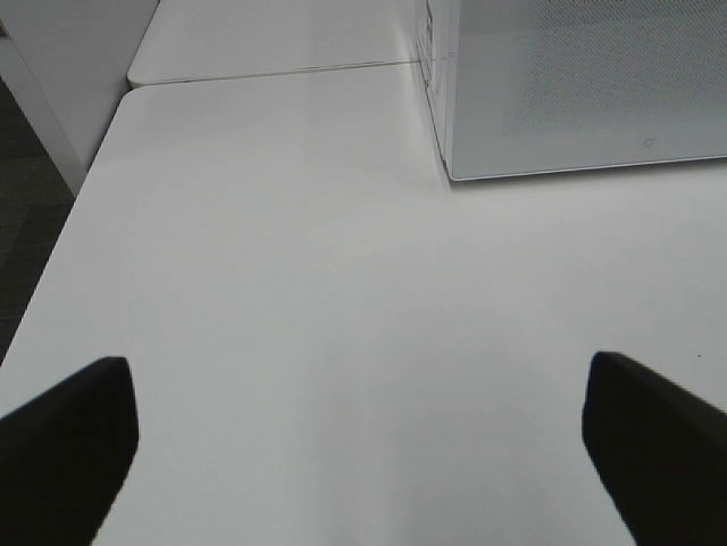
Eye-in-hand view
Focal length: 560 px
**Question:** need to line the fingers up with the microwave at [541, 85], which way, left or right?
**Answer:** Right.

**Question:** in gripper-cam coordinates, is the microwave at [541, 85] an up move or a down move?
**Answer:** Up.

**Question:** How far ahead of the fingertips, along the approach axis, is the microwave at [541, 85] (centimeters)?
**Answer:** 36.1 centimeters.

